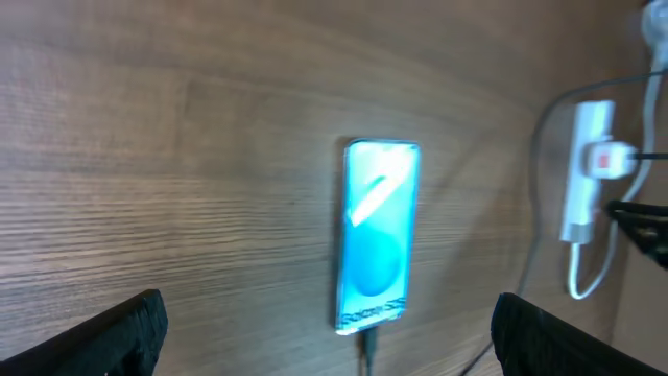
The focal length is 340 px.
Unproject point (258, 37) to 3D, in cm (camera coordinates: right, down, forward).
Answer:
(-4.3, -8.6, 19.0)

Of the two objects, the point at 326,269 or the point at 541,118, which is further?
the point at 541,118

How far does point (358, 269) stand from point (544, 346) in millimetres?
181

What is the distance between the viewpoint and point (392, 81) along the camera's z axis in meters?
0.26

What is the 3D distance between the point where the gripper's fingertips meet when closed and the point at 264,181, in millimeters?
124

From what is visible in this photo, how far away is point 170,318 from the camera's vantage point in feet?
0.60

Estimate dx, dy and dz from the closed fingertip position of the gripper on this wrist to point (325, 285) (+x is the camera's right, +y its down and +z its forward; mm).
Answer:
(-6, 36, 149)

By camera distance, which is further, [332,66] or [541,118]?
[541,118]

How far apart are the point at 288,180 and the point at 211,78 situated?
0.241ft

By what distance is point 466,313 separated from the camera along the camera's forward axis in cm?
36.7

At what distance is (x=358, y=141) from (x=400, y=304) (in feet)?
0.47

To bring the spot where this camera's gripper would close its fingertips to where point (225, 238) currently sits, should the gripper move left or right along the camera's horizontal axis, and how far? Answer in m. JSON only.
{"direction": "left", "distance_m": 0.062}

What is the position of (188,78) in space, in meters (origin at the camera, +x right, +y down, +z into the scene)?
(-0.075, -0.056, 0.172)

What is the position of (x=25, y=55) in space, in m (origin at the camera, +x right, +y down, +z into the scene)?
(-0.125, -0.054, 0.136)

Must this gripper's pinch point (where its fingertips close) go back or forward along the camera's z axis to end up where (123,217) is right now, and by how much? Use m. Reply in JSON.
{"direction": "forward", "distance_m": 0.068}

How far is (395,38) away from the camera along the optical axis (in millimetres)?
251

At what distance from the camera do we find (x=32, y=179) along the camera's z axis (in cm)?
14.2

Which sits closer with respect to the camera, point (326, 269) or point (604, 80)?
point (326, 269)

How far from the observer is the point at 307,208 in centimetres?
22.6

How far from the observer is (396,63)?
25.6 cm

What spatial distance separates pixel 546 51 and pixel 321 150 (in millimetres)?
337

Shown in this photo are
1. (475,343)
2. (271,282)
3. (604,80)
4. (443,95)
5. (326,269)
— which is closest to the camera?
(271,282)

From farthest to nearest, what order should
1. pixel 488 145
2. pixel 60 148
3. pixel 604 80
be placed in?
pixel 604 80
pixel 488 145
pixel 60 148

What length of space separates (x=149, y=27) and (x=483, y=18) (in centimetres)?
28.6

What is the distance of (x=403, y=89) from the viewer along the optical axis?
0.26 meters

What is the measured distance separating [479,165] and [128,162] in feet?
1.00

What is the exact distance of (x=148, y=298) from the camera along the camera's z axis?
0.09 m
